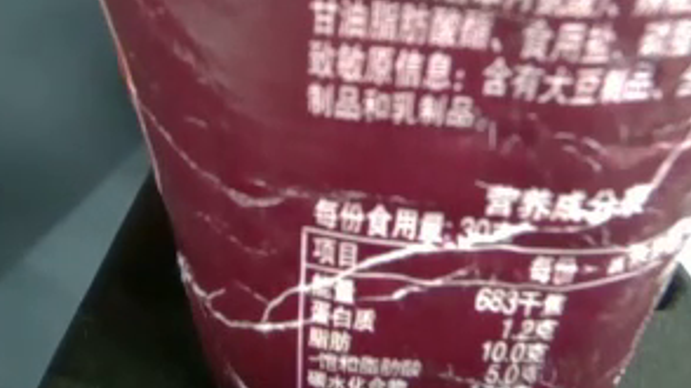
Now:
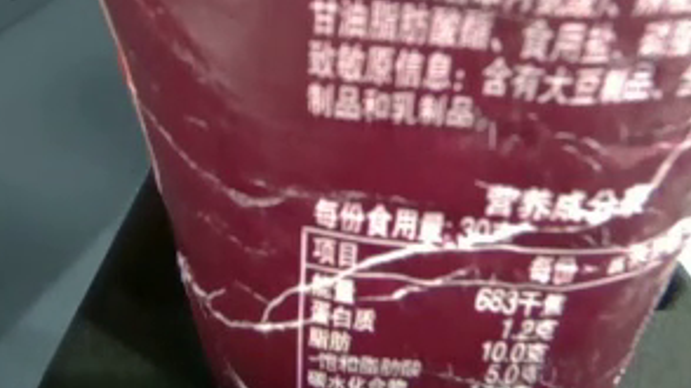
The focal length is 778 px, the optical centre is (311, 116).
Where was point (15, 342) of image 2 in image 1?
[20, 278]
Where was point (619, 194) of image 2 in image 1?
on the gripper
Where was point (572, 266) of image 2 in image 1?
on the gripper
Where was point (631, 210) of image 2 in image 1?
on the gripper
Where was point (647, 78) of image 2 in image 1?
on the gripper
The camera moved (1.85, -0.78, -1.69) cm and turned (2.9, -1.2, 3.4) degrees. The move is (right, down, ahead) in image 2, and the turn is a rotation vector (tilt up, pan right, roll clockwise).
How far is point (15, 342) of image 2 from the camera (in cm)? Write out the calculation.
Same point in image 1: (20, 278)
Lens distortion: small
With the camera's turn undone = (20, 278) rotated by (-2.9, 1.2, -3.4) degrees = (46, 335)
Shift in x = 46 − 15 = 31 px
Pixels from centre = 46 − 311 = -265 px
Depth = (focal length × move right − pixels from centre × move ahead) ÷ shift = (778 × 1.85 − (-265) × (-1.69)) ÷ 31 = (1439.3 − 447.85) ÷ 31 = 991.45 ÷ 31 = 32.0 cm
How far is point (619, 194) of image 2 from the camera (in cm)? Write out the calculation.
Same point in image 1: it moves with the camera, so can't triangulate
Depth by eye ≈ 5.1 cm
